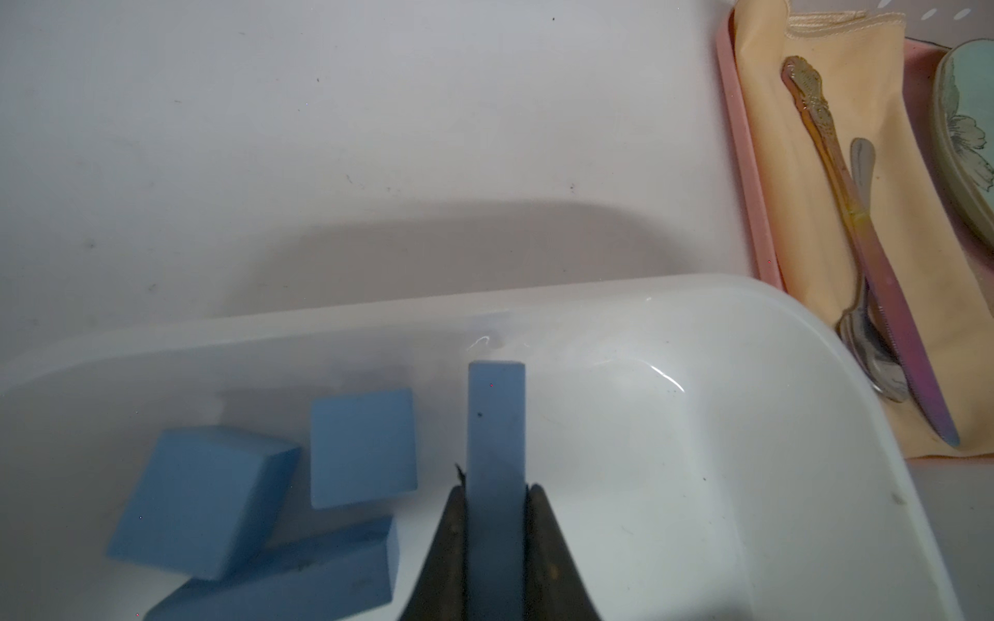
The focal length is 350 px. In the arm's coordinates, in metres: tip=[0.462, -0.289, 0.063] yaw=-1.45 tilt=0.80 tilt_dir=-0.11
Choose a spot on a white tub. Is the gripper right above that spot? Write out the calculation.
White tub: pixel (700, 301)
Spot straight below the gripper: (494, 500)
Offset right in the image ≈ 0.065 m
Offset up in the image ≈ 0.055 m
Image right, in the arm's axes = (cos(yaw), sin(yaw)) = (cos(-1.45), sin(-1.45)) = (0.121, -0.993)
Image up, in the arm's axes = (-sin(yaw), cos(yaw)) = (0.993, 0.121)
Move = offset right * image right + offset up * image up = 0.065 * (0.121, -0.993) + 0.055 * (0.993, 0.121) = (0.062, -0.058) m
Target = tip + move = (0.462, -0.289) + (0.062, -0.058) = (0.524, -0.347) m
Distance to move = sqrt(0.062^2 + (-0.058)^2) = 0.085 m
Lined up (within 0.02 m)? 0.085 >= 0.02, so no
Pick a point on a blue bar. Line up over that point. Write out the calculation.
Blue bar: pixel (496, 419)
Spot straight below the gripper: (494, 500)
Offset right in the image ≈ -0.004 m
Offset up in the image ≈ 0.021 m
Image right, in the arm's axes = (cos(yaw), sin(yaw)) = (cos(-1.45), sin(-1.45)) = (0.121, -0.993)
Image up, in the arm's axes = (-sin(yaw), cos(yaw)) = (0.993, 0.121)
Move = offset right * image right + offset up * image up = -0.004 * (0.121, -0.993) + 0.021 * (0.993, 0.121) = (0.020, 0.007) m
Target = tip + move = (0.462, -0.289) + (0.020, 0.007) = (0.482, -0.282) m
Distance to move = sqrt(0.020^2 + 0.007^2) = 0.021 m
Lined up before the move (within 0.02 m)? 0.021 >= 0.02, so no
